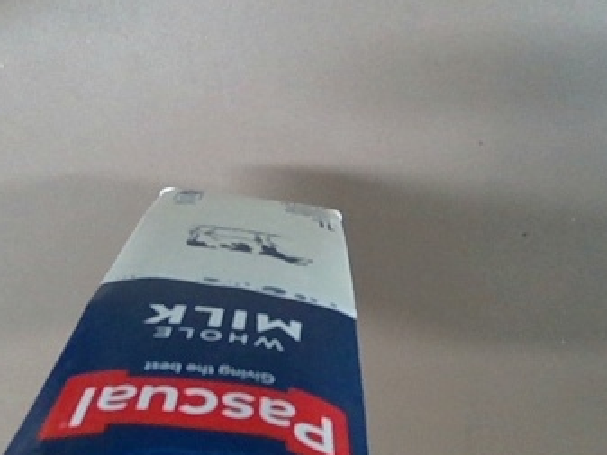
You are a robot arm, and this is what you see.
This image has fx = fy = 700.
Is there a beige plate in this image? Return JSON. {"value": false}
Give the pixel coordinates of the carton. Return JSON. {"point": [211, 387]}
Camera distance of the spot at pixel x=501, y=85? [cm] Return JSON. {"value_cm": 38.1}
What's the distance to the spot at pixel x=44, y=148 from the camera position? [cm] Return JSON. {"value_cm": 39.1}
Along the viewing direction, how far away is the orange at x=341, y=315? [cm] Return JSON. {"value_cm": null}
